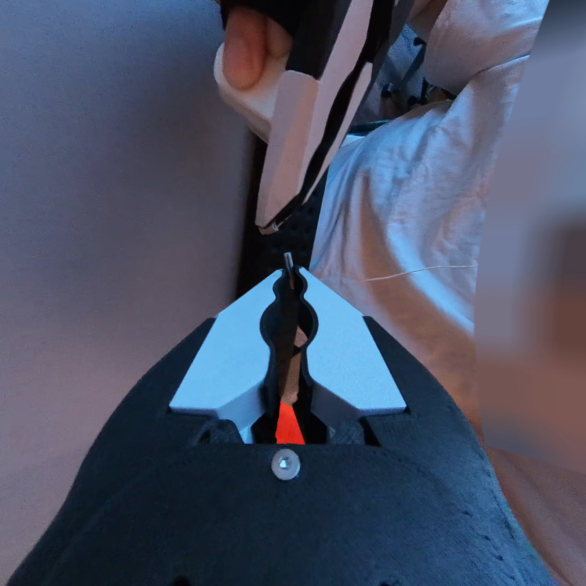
**Question:** Order point (15, 59) and point (405, 410) by distance to the camera: which is closest?
(A) point (405, 410) (B) point (15, 59)
**Answer:** A

**Question:** what is distance of point (138, 338) to the camera
(A) 789 millimetres (B) 208 millimetres (C) 405 millimetres (D) 1539 millimetres
**Answer:** B

**Question:** Between point (105, 147) and point (130, 361), what's closest to the camera?
(A) point (130, 361) (B) point (105, 147)
**Answer:** B

